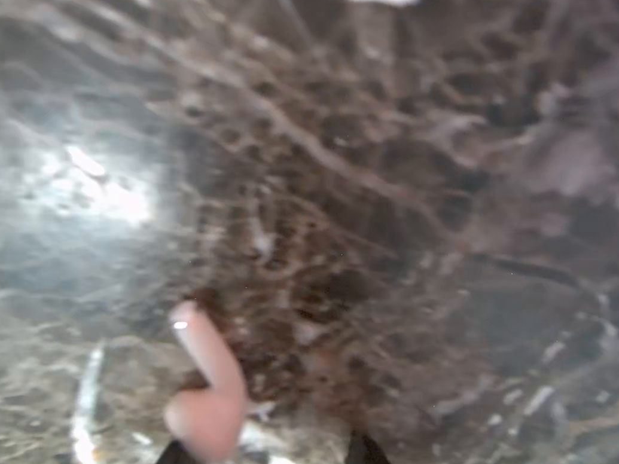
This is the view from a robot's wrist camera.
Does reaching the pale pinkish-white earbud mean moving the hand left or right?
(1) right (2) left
2
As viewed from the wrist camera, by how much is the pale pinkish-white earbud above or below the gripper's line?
up: 0.015 metres
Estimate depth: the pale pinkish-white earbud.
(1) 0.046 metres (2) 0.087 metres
2
